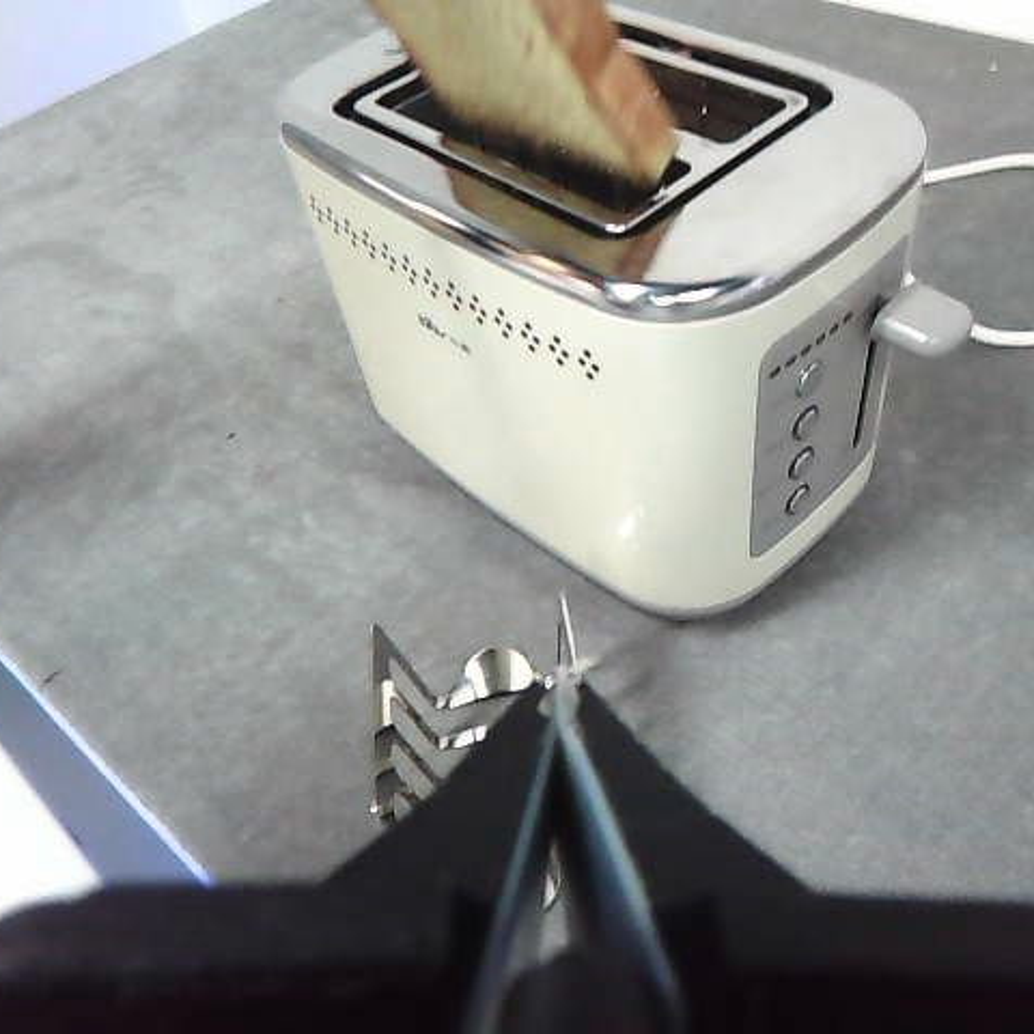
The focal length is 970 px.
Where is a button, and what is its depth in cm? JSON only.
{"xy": [808, 378], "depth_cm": 33.6}
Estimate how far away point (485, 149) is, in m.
0.344
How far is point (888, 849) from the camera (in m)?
0.353
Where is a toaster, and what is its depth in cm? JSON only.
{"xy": [647, 371], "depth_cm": 30.9}
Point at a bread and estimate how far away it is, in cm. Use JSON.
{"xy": [541, 74], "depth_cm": 29.5}
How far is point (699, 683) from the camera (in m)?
0.406
